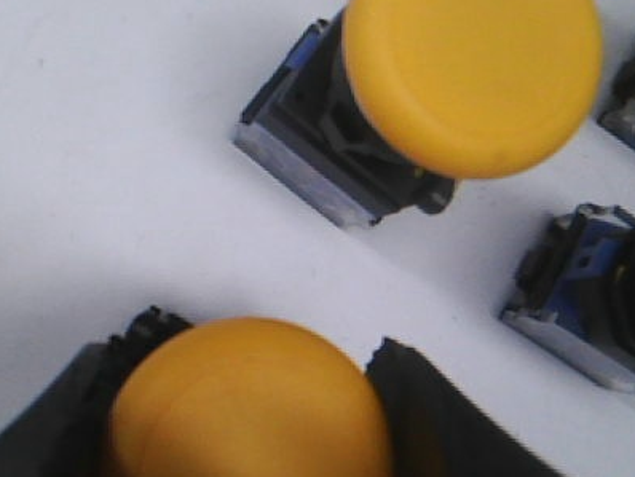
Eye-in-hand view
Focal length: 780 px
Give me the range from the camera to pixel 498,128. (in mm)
110 mm.
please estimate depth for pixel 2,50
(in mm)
162 mm.
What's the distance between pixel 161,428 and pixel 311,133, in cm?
6.7 cm.
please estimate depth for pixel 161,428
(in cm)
9.8 cm.
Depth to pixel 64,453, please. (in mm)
86 mm.
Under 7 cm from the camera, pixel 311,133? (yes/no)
No.
